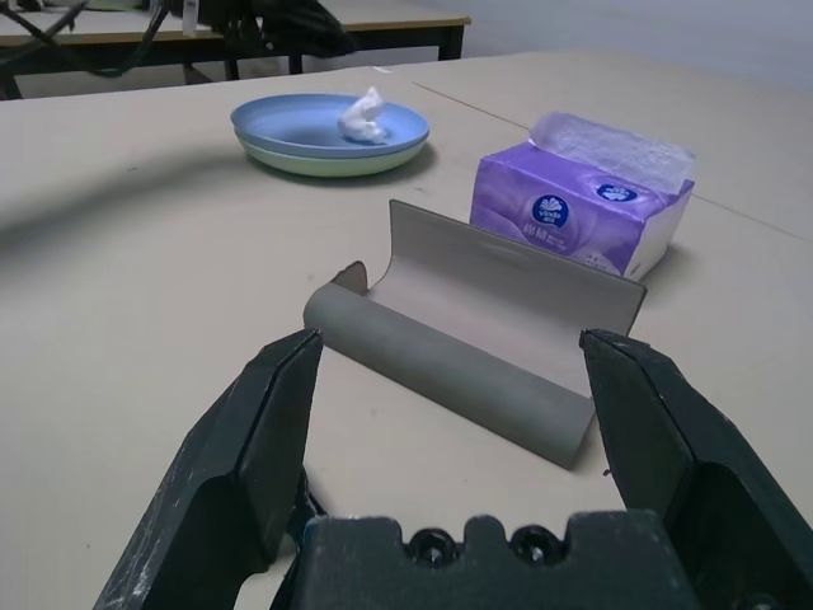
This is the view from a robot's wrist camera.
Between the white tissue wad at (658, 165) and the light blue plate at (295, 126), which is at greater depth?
the light blue plate
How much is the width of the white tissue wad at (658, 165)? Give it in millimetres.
28 millimetres
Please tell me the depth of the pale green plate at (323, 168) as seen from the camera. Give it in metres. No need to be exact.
0.43 metres
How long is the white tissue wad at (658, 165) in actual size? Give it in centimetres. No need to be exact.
11 centimetres
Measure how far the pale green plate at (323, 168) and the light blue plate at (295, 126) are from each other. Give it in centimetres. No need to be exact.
14 centimetres
